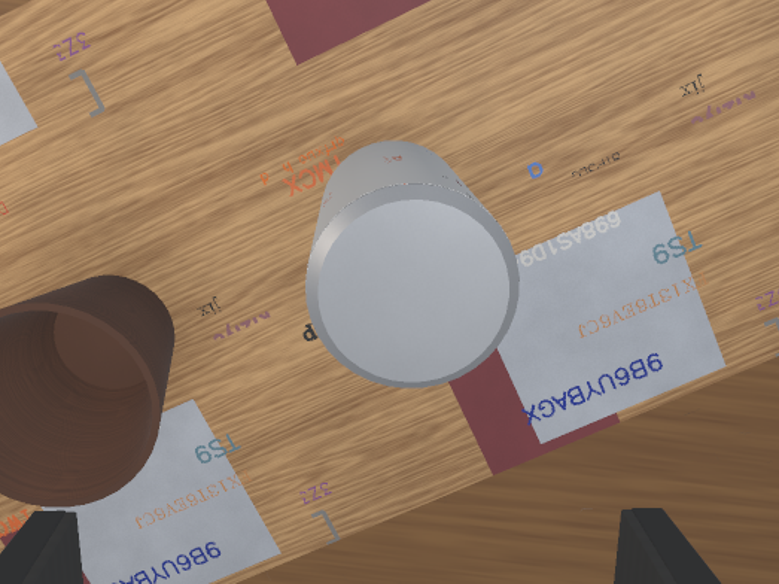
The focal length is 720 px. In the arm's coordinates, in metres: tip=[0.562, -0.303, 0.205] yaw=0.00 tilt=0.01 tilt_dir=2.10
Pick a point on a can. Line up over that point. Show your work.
Can: at (408, 270)
Going straight down, the gripper lands at: (352, 295)
Error right in the picture ≈ 0.016 m
Error up in the picture ≈ 0.007 m
Picture right, in the arm's axes = (cos(yaw), sin(yaw)) = (cos(0.00), sin(0.00)) = (1.000, 0.000)
Picture up, in the arm's axes = (-sin(yaw), cos(yaw)) = (0.000, 1.000)
Move = error right × picture right + error up × picture up = 0.016 × (1.000, 0.000) + 0.007 × (0.000, 1.000) = (0.016, 0.007) m
Target = tip + move = (0.562, -0.303) + (0.016, 0.007) = (0.578, -0.296) m
Distance to move = √(0.016² + 0.007²) = 0.017 m
Lined up already (within 0.02 m)? 0.017 < 0.02, so yes
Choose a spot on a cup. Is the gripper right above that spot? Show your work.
Cup: at (58, 392)
Going straight down, the gripper lands at: (352, 295)
Error right in the picture ≈ -0.136 m
Error up in the picture ≈ -0.083 m
Picture right, in the arm's axes = (cos(yaw), sin(yaw)) = (cos(0.00), sin(0.00)) = (1.000, 0.000)
Picture up, in the arm's axes = (-sin(yaw), cos(yaw)) = (0.000, 1.000)
Move = error right × picture right + error up × picture up = -0.136 × (1.000, 0.000) + (-0.083) × (0.000, 1.000) = (-0.136, -0.083) m
Target = tip + move = (0.562, -0.303) + (-0.136, -0.083) = (0.426, -0.386) m
Distance to move = √((-0.136)² + (-0.083)²) = 0.159 m
Lined up (within 0.02 m)? 0.159 ≥ 0.02, so no
